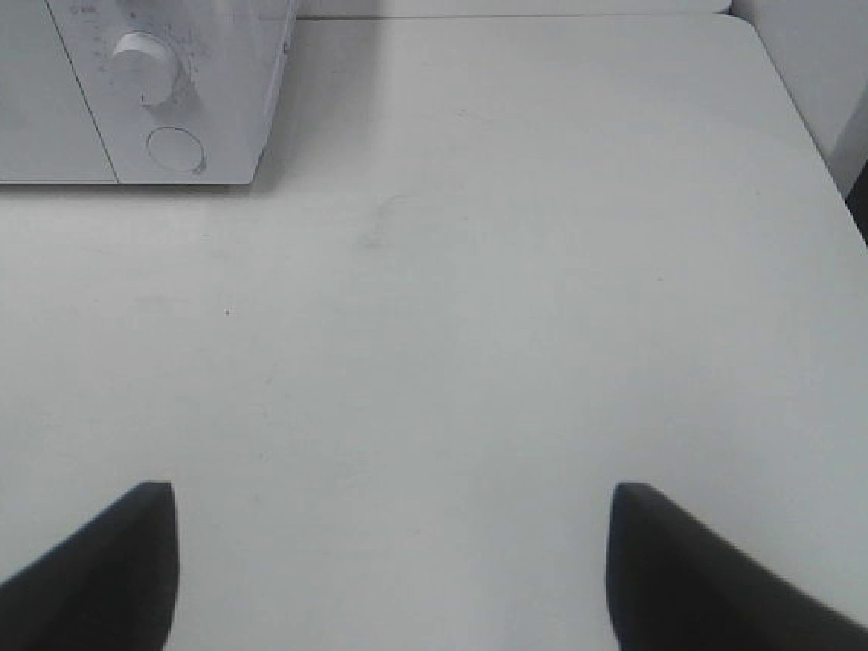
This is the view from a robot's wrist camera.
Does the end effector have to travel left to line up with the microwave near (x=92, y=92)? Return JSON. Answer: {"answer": true}
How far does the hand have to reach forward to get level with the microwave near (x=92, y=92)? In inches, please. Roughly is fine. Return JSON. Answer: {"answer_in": 15}
